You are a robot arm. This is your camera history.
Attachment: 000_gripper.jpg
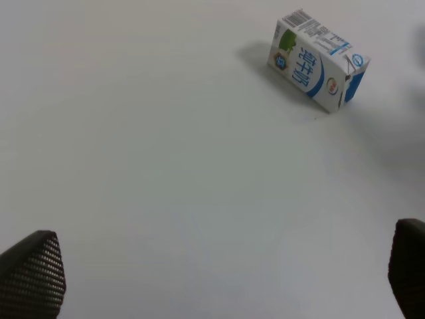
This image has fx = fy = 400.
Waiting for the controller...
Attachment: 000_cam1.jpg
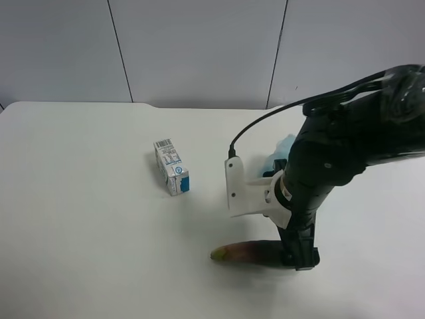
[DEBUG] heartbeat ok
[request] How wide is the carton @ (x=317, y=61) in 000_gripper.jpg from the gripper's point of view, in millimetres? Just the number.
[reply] 69
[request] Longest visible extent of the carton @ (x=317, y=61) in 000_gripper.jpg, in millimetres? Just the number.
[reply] 110
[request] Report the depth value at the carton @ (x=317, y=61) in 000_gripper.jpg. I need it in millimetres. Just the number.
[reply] 433
